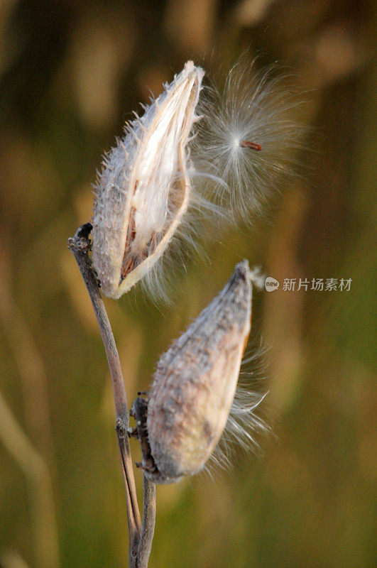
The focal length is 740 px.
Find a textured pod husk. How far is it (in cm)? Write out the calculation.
Location: (143, 187)
Edge pixels: (107, 295), (190, 61)
Apparent span = √((190 − 107)² + (295 − 61)²) = 248 px
Physical span ≈ 8.5 cm
Depth = focal length × physical span ÷ apparent span = 740 × 8.5 ÷ 248 = 25.4 cm
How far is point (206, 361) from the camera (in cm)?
22.4
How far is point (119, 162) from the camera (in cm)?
24.4
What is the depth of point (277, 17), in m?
0.328
